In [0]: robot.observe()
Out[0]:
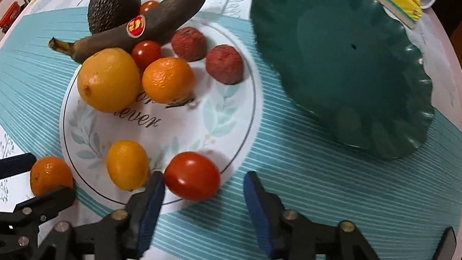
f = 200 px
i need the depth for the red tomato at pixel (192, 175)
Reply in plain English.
The z-distance from the camera to the red tomato at pixel (192, 175) is 0.120 metres.

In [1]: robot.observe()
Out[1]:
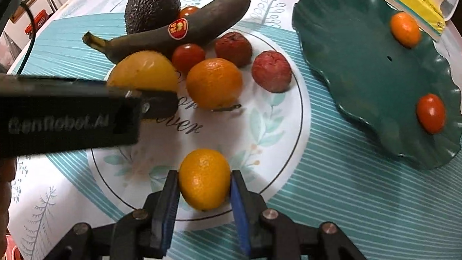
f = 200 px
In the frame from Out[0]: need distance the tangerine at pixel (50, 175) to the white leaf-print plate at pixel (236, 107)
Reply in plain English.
Straight-line distance, the tangerine at pixel (50, 175) to the white leaf-print plate at pixel (236, 107): 0.162 metres.

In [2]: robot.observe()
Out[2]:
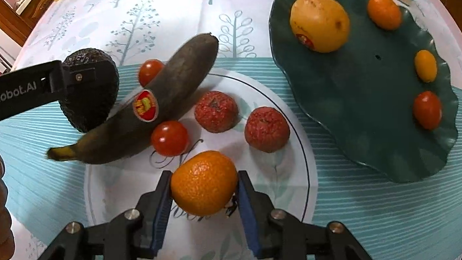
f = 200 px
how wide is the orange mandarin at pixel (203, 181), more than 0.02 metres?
yep

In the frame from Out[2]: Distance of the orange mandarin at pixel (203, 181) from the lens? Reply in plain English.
The orange mandarin at pixel (203, 181) is at a depth of 0.103 metres.

